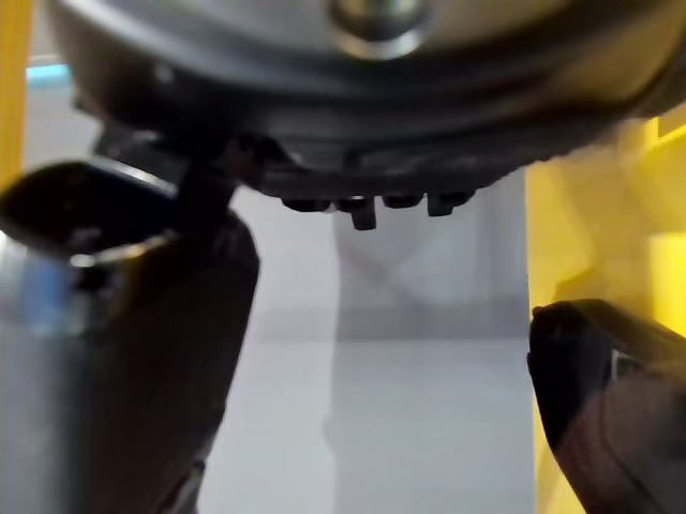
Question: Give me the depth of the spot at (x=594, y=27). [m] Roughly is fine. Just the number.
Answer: 0.05

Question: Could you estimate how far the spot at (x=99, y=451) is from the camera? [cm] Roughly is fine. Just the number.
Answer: 5

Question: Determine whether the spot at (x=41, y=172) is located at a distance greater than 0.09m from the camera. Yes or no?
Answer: No.

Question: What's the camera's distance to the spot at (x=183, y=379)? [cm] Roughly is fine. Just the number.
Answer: 6

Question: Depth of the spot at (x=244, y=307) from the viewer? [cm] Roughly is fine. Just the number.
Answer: 7

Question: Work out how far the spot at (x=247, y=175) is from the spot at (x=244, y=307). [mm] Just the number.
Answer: 28

